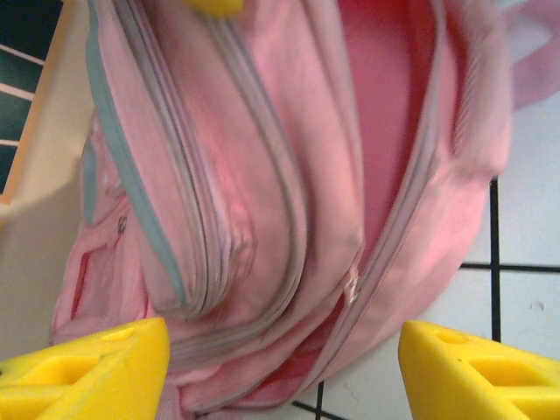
Am I, at my fingertips, closer than 8 inches to the zip slider at (354, 288)? -> Yes.
